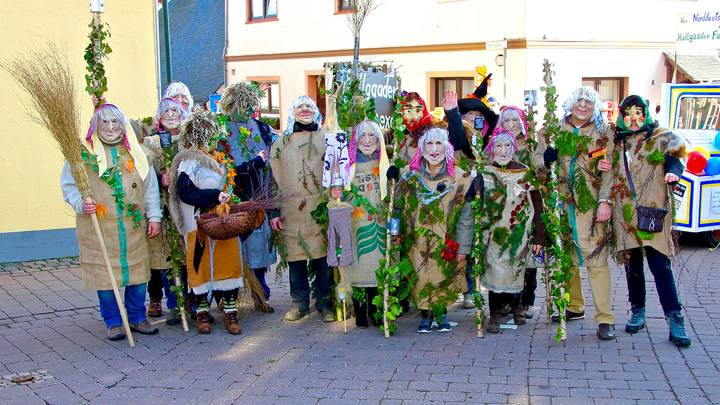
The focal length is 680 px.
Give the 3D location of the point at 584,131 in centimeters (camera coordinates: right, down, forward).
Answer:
(179, -57, 541)

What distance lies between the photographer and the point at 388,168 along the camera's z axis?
554 cm

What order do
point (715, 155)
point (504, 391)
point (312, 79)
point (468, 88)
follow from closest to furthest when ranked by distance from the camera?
point (504, 391) → point (715, 155) → point (468, 88) → point (312, 79)

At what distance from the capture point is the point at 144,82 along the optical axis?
29.7ft

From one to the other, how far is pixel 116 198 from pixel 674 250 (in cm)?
440

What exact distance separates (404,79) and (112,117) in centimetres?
1280

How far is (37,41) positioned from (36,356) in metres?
4.56

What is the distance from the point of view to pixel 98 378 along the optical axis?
15.7 feet

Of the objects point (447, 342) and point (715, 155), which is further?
point (715, 155)

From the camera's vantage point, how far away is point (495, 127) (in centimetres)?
566

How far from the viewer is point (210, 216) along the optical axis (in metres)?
5.19

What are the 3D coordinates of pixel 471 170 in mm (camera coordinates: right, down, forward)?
(900, -261, 5480)

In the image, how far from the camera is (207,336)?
5.72 metres

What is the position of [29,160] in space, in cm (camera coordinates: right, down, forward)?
(-401, -51, 824)

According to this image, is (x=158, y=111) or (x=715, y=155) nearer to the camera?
(x=158, y=111)

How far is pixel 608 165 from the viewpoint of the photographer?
5.25m

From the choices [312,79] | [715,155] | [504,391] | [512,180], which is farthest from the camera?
[312,79]

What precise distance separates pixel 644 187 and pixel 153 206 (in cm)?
392

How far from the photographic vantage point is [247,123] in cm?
615

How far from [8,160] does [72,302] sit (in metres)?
2.48

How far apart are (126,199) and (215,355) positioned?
4.73 feet

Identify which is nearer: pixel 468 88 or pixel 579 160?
pixel 579 160

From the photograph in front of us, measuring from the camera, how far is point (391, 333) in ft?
18.5
